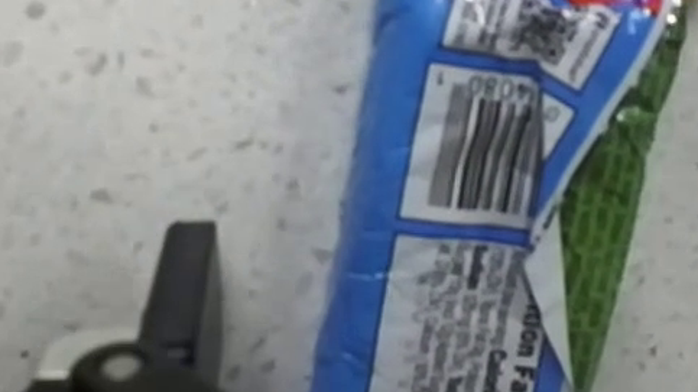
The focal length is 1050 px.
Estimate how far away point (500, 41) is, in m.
0.15
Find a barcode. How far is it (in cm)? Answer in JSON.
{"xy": [486, 142], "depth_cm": 15.3}
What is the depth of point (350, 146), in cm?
17.0
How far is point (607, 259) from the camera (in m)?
0.16
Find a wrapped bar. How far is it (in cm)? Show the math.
Pixel: (477, 223)
Opposite edges: (347, 174), (633, 230)
Apparent size = √((633 - 347)² + (230 - 174)²) = 291 px
Physical size ≈ 4.5 cm
Distance from the camera = focal length × physical size / apparent size = 1050 × 4.5 / 291 = 16.2 cm
